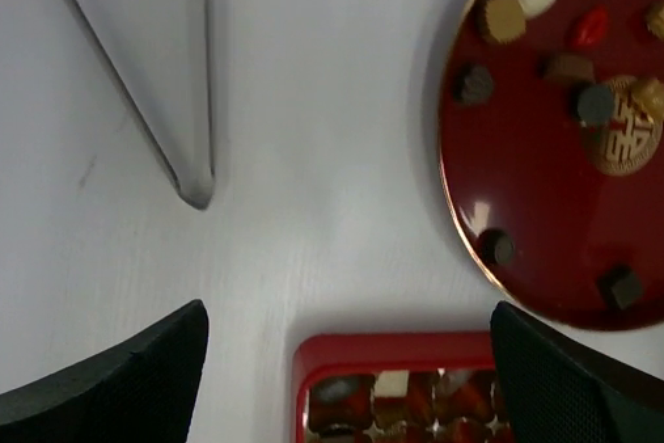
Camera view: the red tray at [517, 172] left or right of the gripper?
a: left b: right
b
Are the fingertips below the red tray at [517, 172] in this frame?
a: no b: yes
b
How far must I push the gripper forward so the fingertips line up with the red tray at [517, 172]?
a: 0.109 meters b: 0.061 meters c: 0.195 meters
c
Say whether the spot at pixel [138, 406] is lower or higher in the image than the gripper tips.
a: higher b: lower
b
